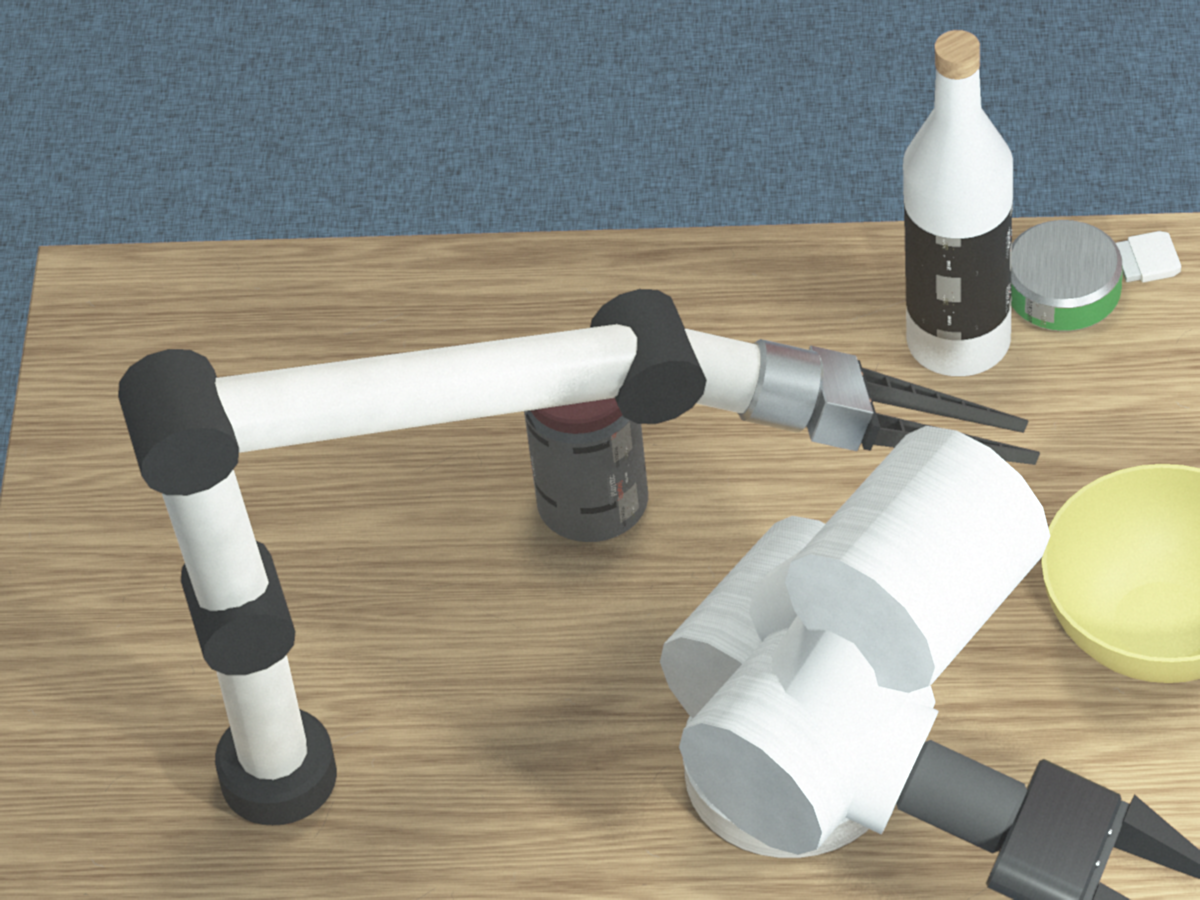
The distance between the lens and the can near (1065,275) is 2.89 m.
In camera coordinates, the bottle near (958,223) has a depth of 2.76 m.
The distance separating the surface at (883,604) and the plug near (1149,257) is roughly 0.69 m.
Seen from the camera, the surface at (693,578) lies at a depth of 2.79 m.
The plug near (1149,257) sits 2.93 m from the camera.
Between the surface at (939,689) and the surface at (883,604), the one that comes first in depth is the surface at (883,604).
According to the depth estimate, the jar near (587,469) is 2.74 m from the camera.
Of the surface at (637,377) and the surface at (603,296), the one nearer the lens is the surface at (637,377).
